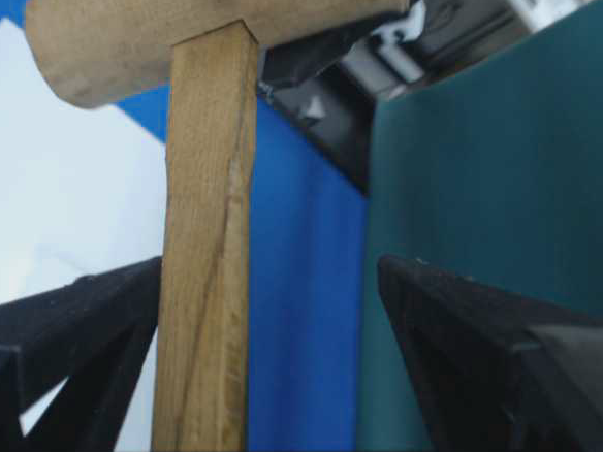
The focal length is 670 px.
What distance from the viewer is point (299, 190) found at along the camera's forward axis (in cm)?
57.8

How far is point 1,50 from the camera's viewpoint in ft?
1.32

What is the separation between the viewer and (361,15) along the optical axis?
0.458 ft

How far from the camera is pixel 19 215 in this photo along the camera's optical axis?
364 millimetres

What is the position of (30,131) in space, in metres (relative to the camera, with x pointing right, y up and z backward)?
(-0.160, 0.056, -0.392)

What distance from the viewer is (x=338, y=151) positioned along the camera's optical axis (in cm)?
65.1

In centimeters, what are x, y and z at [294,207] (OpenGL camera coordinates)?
(-0.5, 1.5, -56.2)

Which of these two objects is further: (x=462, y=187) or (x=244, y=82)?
(x=462, y=187)

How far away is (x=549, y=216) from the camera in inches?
16.74

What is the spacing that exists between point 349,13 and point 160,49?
42 mm

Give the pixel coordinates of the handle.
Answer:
[204,288]

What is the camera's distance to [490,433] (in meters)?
0.12

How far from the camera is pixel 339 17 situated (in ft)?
0.45

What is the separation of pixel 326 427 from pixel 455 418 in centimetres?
36.6

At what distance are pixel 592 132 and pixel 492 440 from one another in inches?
13.99

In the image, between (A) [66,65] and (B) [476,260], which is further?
(B) [476,260]

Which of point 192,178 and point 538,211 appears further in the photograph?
point 538,211

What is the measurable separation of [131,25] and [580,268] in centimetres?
31.9
